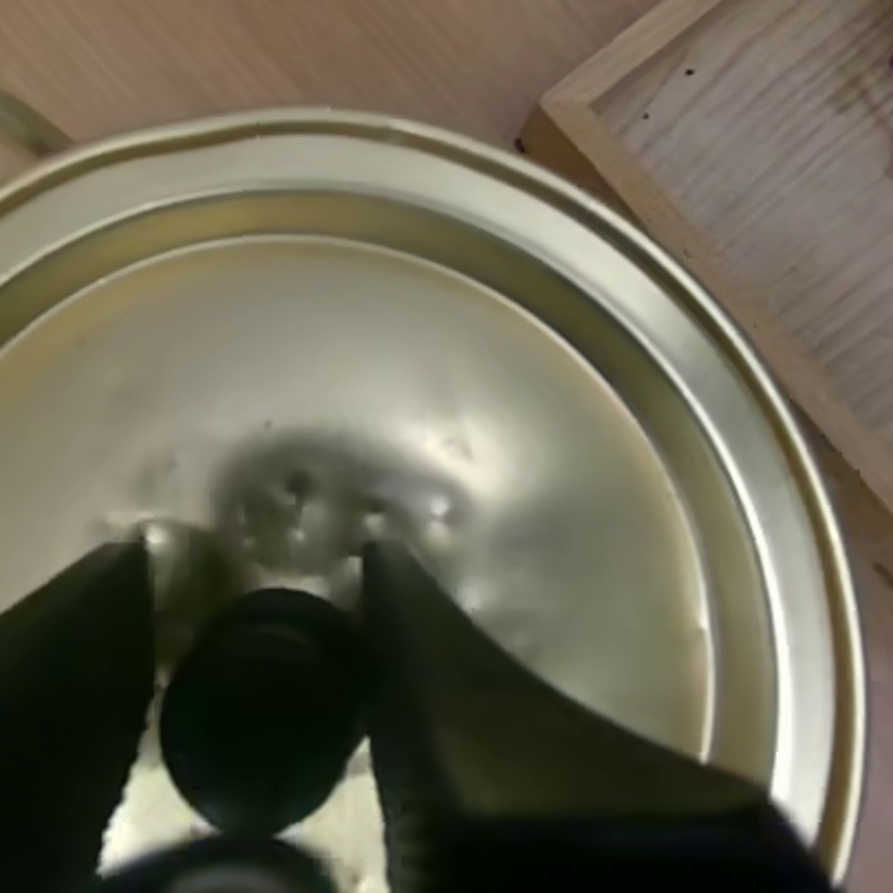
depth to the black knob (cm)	11
